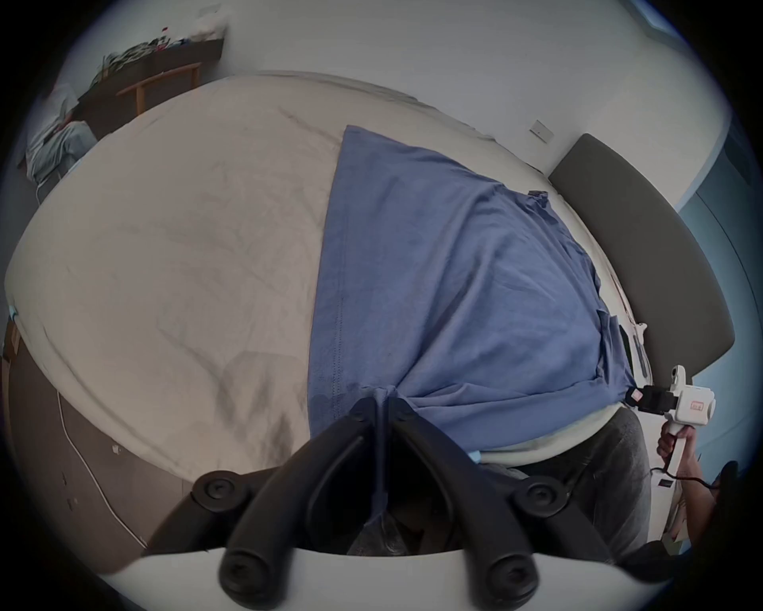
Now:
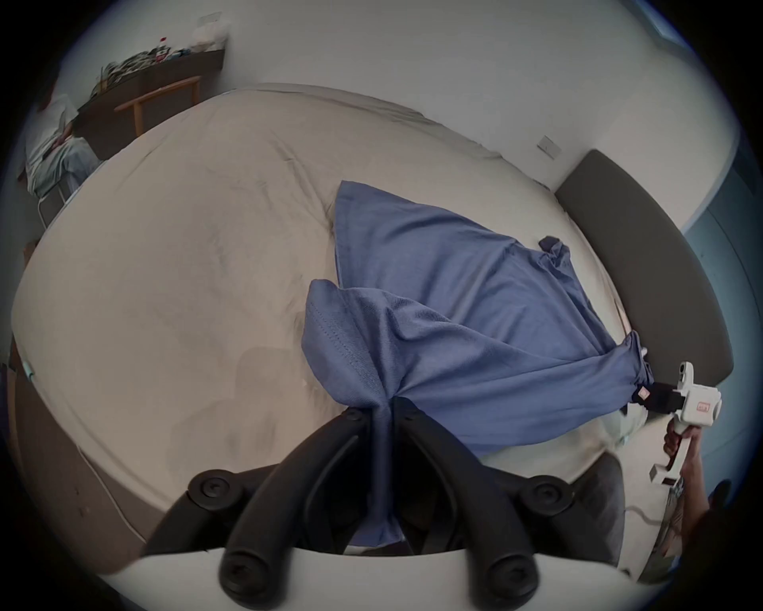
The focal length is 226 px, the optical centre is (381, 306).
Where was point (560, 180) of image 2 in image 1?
[553, 165]
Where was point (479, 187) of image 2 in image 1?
[473, 155]
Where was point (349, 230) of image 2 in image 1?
[351, 161]
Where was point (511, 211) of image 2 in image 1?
[505, 178]
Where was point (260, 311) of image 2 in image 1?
[261, 209]
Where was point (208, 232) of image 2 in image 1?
[215, 161]
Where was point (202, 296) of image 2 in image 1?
[204, 201]
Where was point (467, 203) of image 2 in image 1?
[462, 163]
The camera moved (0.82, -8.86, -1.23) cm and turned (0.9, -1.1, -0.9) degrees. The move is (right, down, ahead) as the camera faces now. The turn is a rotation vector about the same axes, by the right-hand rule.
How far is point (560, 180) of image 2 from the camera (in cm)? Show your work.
Match in image 1: (553, 165)
Lens distortion: too large to triangulate
Depth ≈ 108.8 cm
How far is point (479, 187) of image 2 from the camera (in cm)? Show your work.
Match in image 1: (473, 155)
Lens distortion: too large to triangulate
Depth ≈ 53.8 cm
